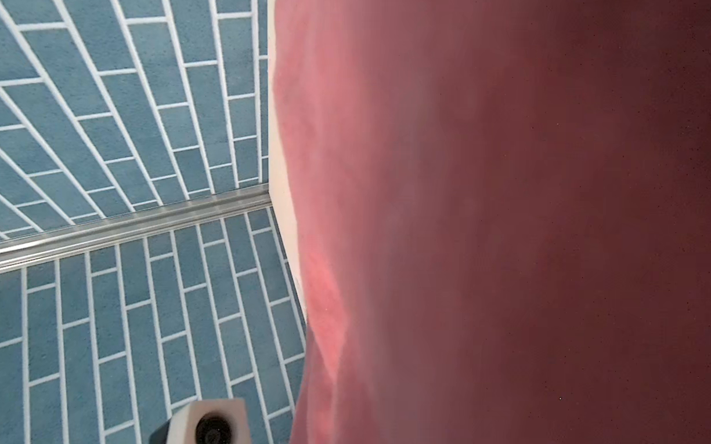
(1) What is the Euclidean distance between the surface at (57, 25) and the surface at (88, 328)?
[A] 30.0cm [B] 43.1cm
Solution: [B]
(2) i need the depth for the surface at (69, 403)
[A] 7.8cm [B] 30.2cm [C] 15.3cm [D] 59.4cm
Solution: [D]
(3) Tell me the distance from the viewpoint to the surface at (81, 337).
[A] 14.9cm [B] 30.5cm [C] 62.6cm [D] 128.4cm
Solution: [C]
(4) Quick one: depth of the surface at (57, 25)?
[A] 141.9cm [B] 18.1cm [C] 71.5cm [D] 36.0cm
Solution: [D]
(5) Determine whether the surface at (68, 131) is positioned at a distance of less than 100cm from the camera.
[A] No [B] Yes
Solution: [B]
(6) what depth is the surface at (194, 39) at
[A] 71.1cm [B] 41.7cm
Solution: [B]
